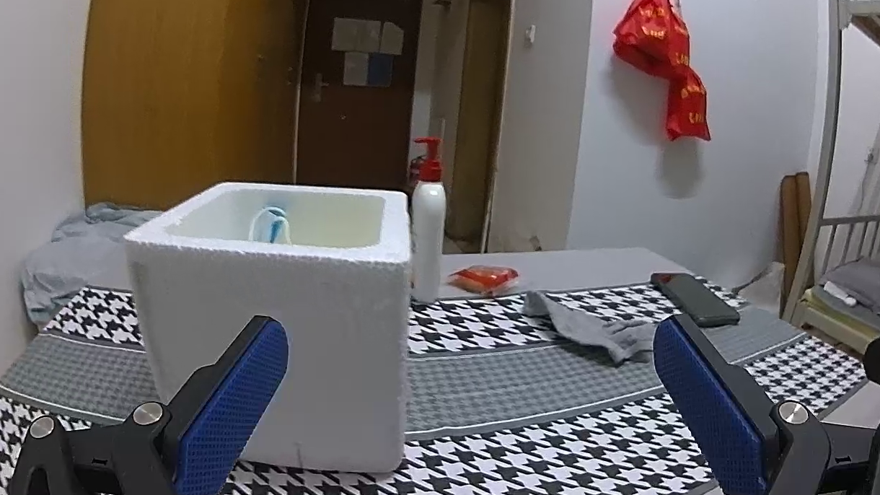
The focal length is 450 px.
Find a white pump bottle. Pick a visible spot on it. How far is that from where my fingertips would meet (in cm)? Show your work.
Where the fingertips would meet: pixel (468, 304), depth: about 13.1 cm
White pump bottle: pixel (428, 226), depth: about 51.7 cm
Forward = object depth - fingertip depth = 51.7 - 13.1 = 38.6 cm
Right of the fingertips: about -4.7 cm
Down from the fingertips: about 1.0 cm
Distance = sqrt(forward^2 + right^2 + down^2) = sqrt(38.6^2 + (-4.7)^2 + 1.0^2) = 38.9 cm
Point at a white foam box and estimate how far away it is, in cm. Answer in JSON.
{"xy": [340, 348], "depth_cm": 23.0}
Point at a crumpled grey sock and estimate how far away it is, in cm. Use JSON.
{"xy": [584, 325], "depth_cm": 48.7}
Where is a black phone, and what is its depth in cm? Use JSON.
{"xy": [695, 299], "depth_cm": 55.8}
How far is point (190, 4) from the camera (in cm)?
119.9
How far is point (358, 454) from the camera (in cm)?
24.7
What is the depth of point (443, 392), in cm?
36.2
